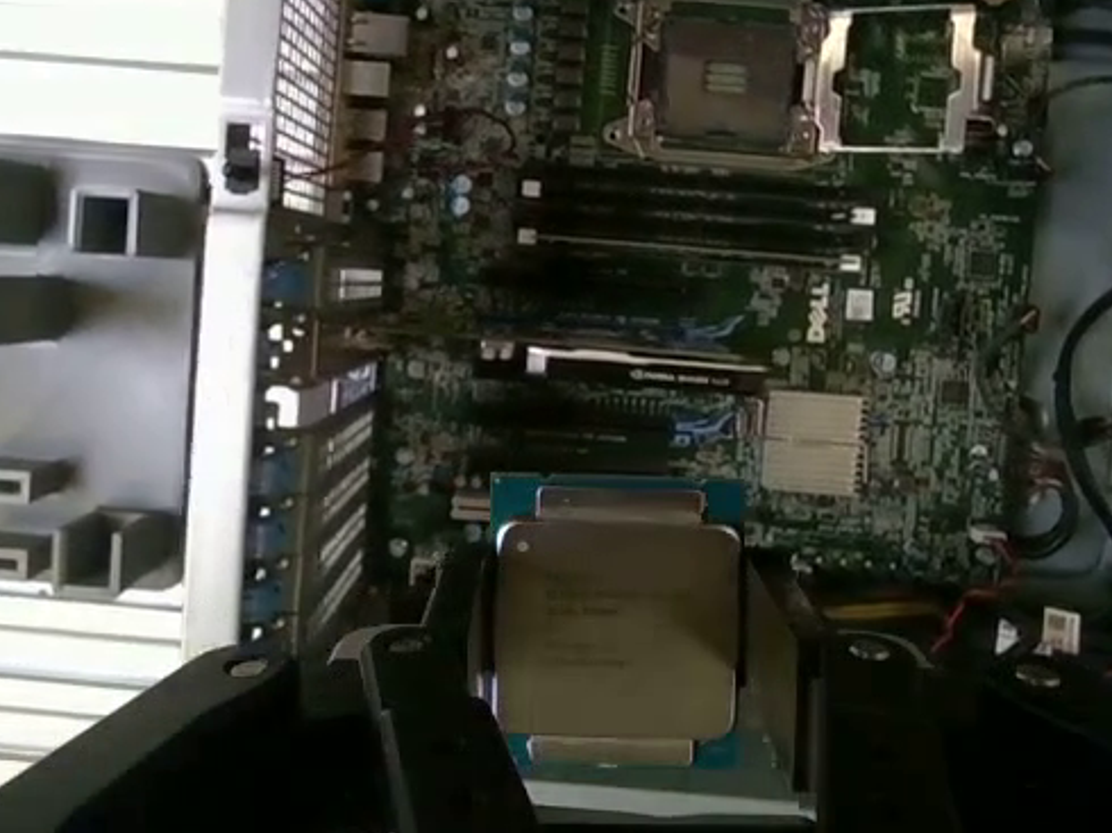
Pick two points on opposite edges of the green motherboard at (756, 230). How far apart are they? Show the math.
Real size ~ 29.1 cm
Endpoints: (382, 230), (1031, 230)
Size in pixels = 1031 - 382 = 649 px
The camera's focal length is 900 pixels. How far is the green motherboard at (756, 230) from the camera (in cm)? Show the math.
Distance from the camera = focal length * real size / size in pixels = 900 * 29.1 / 649 = 40.4 cm
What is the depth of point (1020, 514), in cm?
40.3
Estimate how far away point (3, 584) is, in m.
0.438
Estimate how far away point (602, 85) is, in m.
0.396
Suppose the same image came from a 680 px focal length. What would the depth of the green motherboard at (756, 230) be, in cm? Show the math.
Distance from the camera = focal length * real size / size in pixels = 680 * 29.1 / 649 = 30.5 cm
